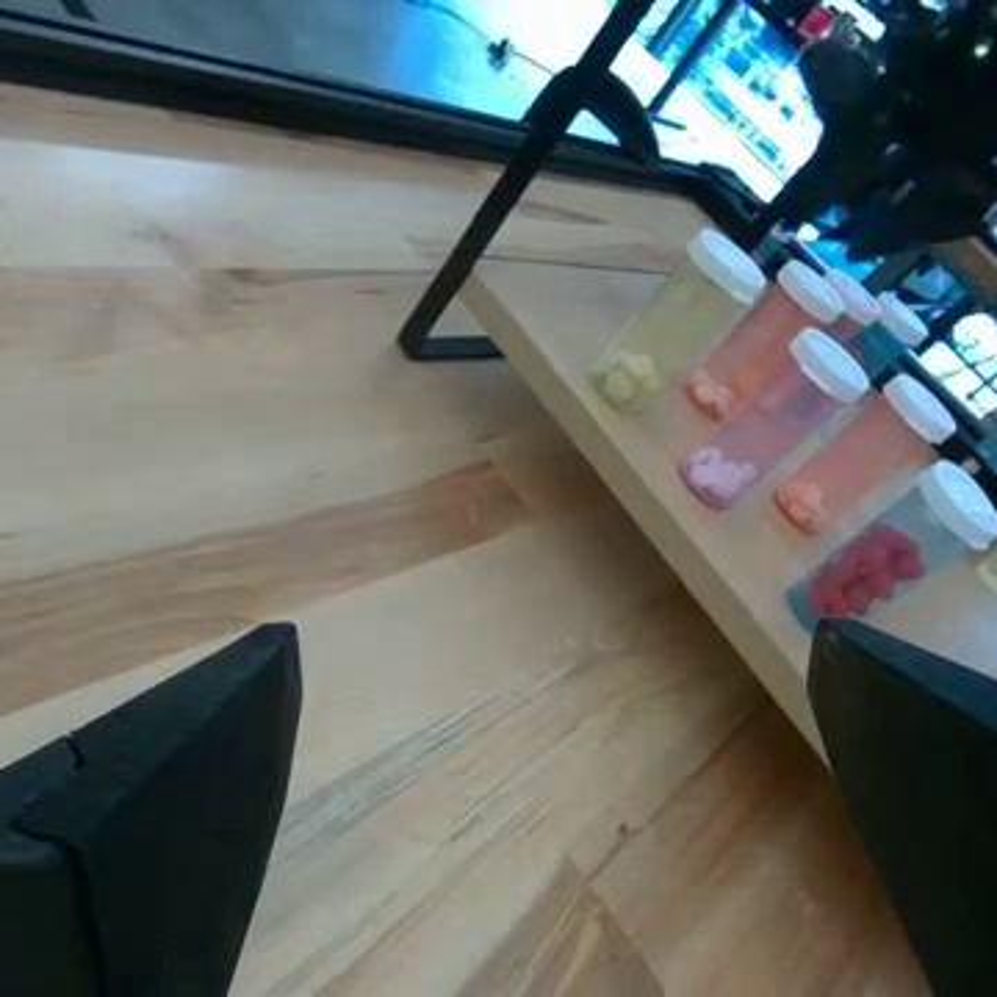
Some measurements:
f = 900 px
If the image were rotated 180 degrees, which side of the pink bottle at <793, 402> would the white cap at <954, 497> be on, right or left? left
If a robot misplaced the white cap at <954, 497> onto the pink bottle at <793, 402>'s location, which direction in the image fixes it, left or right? right
